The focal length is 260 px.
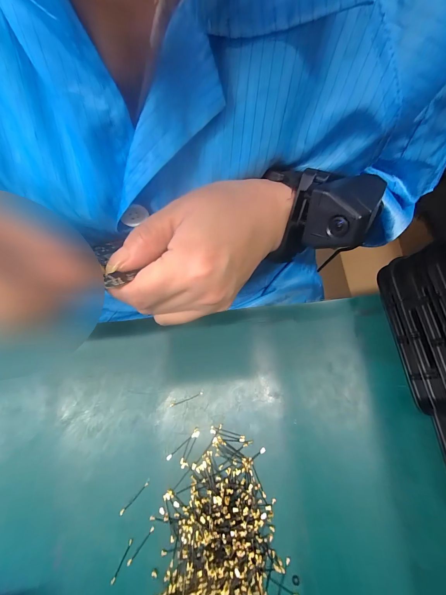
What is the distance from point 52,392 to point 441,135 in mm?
354

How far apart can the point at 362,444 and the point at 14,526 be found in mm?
263

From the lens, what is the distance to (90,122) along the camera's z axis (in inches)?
5.32

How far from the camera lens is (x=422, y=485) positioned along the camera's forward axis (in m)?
0.193

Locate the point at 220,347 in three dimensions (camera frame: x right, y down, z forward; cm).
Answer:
(-0.2, 4.3, 22.2)

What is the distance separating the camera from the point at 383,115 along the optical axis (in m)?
0.141

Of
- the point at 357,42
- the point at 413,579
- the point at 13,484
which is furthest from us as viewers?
the point at 13,484

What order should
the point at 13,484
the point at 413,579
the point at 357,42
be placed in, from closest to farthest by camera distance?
the point at 357,42 < the point at 413,579 < the point at 13,484

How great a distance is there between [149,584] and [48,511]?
8.8 centimetres

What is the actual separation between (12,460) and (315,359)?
25.3 centimetres

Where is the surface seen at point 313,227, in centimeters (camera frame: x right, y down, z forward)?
(5.1, -3.9, 14.6)

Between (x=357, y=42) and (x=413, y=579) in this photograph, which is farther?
(x=413, y=579)

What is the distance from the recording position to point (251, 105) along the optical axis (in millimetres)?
140

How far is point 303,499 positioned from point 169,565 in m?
0.102

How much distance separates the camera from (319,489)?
0.190 meters

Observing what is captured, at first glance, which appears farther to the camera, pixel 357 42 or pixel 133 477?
pixel 133 477

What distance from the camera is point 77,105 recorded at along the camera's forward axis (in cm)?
13.1

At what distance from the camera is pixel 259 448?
0.198 metres

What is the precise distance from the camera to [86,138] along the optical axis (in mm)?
140

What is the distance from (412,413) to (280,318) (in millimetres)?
128

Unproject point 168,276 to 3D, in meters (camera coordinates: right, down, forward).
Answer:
(-0.028, -0.011, 0.131)

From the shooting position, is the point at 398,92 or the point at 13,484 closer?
the point at 398,92

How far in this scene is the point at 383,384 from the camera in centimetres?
21.4
